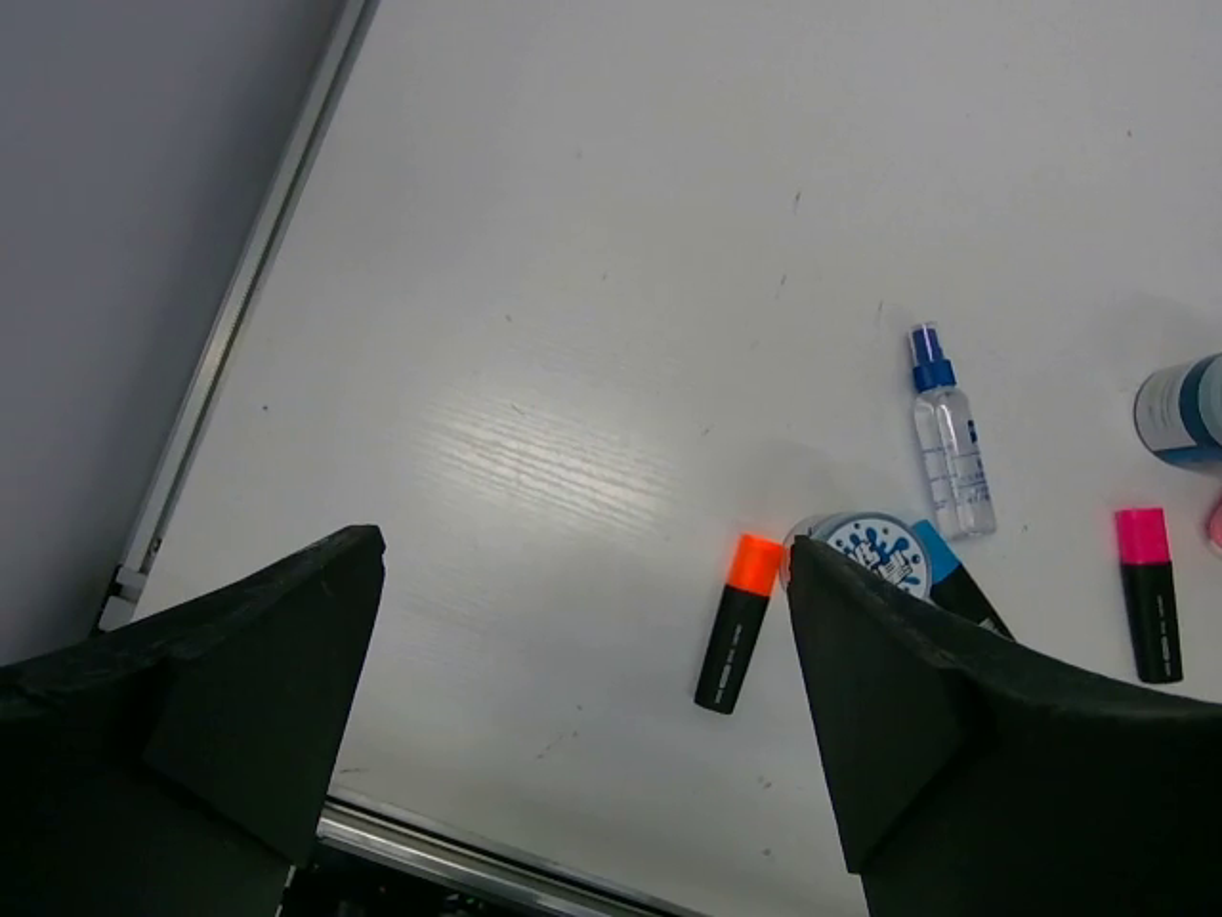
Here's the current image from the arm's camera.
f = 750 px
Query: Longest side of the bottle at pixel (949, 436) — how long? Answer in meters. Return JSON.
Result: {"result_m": 0.130}
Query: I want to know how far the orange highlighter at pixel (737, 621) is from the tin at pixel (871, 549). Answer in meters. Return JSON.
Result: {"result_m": 0.092}
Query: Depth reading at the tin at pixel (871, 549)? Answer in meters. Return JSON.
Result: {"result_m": 0.390}
